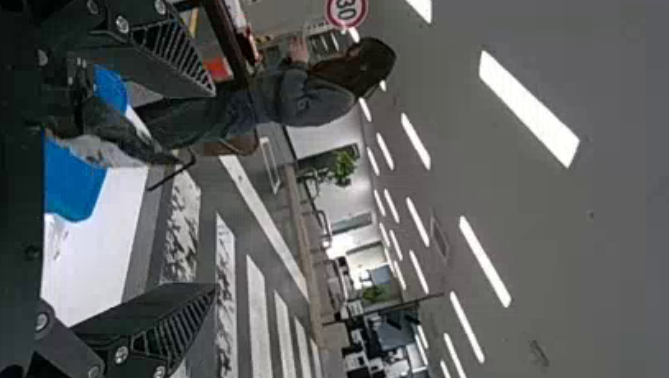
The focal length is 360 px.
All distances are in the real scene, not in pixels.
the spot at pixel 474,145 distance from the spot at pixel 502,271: 1.53 m
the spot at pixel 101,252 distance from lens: 0.58 m
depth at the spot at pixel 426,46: 4.51 m
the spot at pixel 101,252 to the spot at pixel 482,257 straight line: 4.58 m
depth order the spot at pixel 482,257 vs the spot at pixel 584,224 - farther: the spot at pixel 482,257
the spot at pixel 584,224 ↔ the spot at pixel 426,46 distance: 2.99 m
